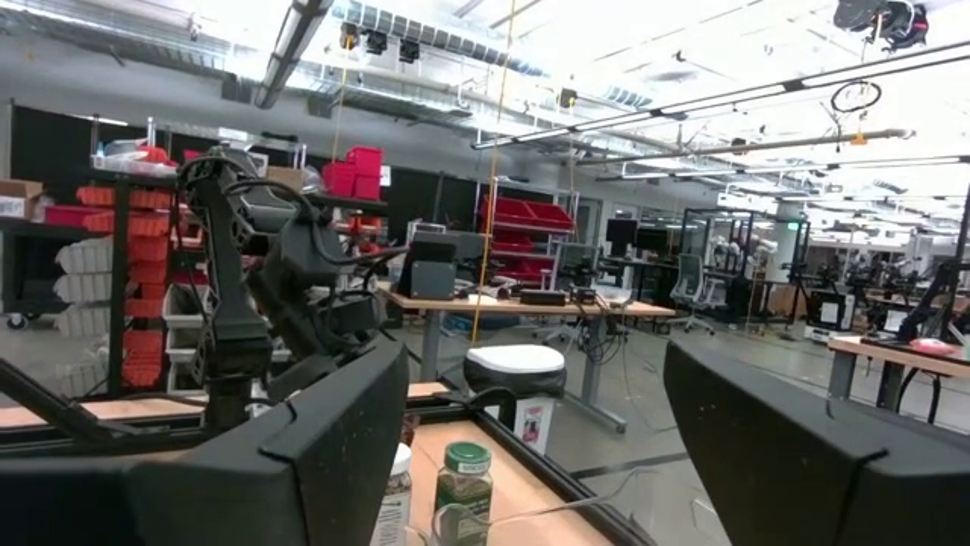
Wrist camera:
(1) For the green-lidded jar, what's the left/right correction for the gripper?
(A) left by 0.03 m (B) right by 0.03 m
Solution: A
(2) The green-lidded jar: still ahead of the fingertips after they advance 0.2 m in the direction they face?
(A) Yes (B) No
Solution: A
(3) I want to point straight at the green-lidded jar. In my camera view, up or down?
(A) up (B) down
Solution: B
